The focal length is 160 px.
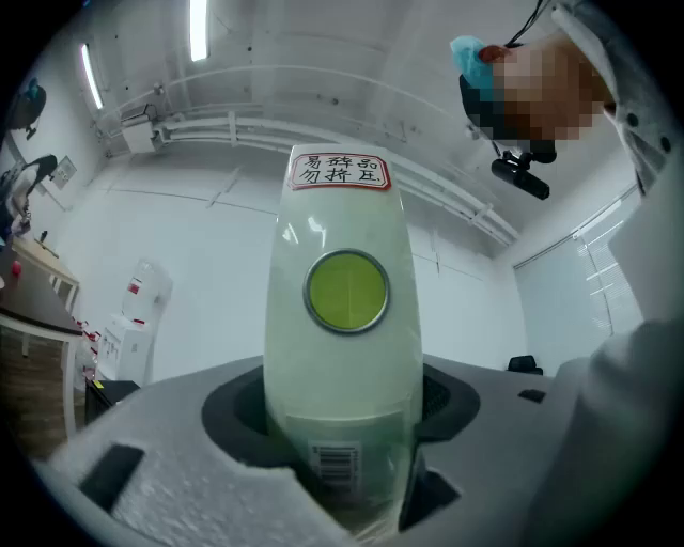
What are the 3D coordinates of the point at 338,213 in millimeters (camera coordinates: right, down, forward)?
(-3, -36, 92)

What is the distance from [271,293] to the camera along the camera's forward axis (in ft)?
0.25

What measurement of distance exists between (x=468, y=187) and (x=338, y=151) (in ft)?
9.08

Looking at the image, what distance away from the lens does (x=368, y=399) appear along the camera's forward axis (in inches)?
2.54

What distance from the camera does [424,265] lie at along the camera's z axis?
1.58m

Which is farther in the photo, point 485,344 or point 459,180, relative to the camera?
point 459,180

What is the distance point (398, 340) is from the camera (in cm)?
7.1

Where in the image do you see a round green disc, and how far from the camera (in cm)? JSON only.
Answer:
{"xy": [345, 291], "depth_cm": 7.6}

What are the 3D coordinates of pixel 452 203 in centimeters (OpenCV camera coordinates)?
(122.9, -78.0, 152.3)

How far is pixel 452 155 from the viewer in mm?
1698

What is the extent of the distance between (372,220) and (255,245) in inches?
54.54

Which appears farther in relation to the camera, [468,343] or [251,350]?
[468,343]

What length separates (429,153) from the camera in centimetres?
165.7

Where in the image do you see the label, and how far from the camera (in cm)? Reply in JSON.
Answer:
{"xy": [338, 172], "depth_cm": 10.0}

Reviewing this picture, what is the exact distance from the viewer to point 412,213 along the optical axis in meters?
1.88

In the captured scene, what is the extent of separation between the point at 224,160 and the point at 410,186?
2323 mm

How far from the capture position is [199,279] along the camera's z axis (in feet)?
3.34

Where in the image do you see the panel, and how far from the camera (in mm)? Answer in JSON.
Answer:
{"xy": [343, 363], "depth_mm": 67}

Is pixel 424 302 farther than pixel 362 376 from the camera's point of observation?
Yes

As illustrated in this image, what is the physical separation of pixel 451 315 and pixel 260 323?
172.3cm
